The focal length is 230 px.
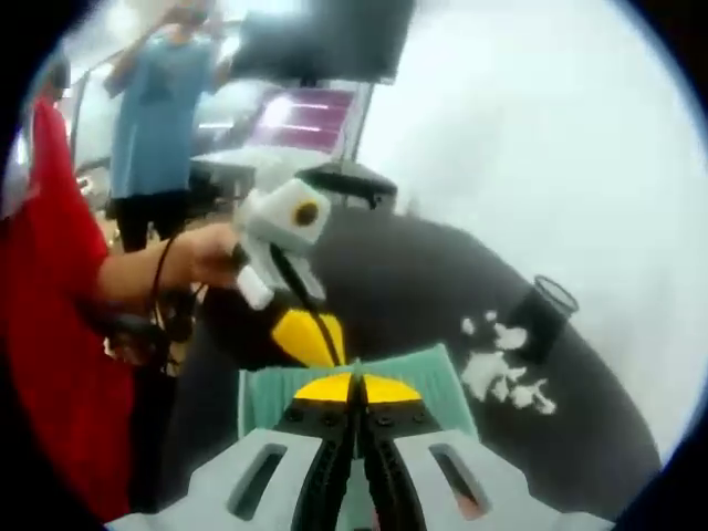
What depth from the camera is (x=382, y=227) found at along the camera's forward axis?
58.5 cm

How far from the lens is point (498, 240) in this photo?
0.648 meters

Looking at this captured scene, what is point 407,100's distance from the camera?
47.62 inches

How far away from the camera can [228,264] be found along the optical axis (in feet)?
0.715

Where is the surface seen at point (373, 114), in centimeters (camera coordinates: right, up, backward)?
(14.8, 136.5, -180.6)

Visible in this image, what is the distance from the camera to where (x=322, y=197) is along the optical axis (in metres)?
0.213

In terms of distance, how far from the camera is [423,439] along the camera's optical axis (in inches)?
2.19

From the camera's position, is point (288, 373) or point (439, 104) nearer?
point (288, 373)

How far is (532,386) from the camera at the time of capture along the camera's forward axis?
20.0 cm

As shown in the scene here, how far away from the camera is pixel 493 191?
0.661 meters

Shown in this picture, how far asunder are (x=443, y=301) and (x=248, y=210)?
294mm

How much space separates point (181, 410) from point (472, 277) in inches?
20.02

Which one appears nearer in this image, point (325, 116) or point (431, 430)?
point (431, 430)

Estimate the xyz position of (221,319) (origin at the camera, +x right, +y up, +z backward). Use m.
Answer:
(-0.144, -0.058, -0.215)

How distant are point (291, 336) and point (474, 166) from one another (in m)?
0.872

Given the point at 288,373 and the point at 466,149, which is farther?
the point at 466,149

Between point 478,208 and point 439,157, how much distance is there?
368 mm

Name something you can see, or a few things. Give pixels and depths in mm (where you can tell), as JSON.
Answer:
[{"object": "lit screen", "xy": [304, 116], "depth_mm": 628}, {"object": "bin", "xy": [550, 304], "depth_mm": 243}, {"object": "blue shirt", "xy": [155, 111]}, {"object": "scraps", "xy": [507, 376], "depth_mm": 216}]
